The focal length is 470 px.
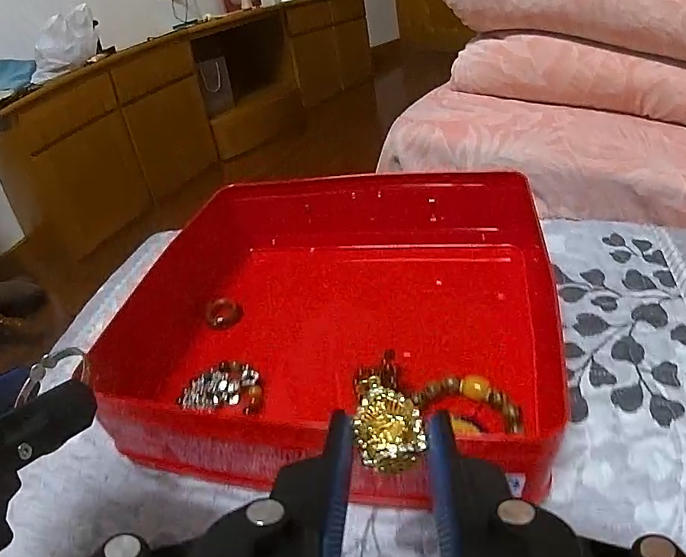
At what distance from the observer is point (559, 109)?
0.763m

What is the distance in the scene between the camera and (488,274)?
34.0 centimetres

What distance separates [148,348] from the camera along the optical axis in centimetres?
29.0

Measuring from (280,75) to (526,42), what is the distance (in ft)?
5.578

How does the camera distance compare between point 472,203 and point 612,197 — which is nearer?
point 472,203

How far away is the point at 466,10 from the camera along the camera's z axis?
2.568ft

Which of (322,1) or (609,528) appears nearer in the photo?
(609,528)

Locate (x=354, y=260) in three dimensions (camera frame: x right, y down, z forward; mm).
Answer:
(10, -14, 381)

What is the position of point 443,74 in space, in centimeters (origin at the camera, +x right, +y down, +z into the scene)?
(63.0, -135.8, 284.1)

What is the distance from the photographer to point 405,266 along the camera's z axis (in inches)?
14.37

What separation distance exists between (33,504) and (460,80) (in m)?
0.946

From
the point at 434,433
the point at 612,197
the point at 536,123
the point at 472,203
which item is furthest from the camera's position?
the point at 536,123

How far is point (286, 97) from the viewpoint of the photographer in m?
2.094

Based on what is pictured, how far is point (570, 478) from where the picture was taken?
0.198 metres

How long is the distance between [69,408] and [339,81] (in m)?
2.641

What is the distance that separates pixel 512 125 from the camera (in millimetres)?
733

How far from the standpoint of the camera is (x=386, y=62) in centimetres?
333.6

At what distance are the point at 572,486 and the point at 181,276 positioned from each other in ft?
0.938

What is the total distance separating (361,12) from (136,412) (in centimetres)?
285.5

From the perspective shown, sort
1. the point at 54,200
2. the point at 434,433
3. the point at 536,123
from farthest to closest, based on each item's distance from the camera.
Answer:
the point at 54,200
the point at 536,123
the point at 434,433

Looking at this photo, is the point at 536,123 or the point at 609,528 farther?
the point at 536,123

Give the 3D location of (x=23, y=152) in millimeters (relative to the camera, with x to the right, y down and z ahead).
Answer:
(-1039, -422, 1217)

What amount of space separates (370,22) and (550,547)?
3.905 meters
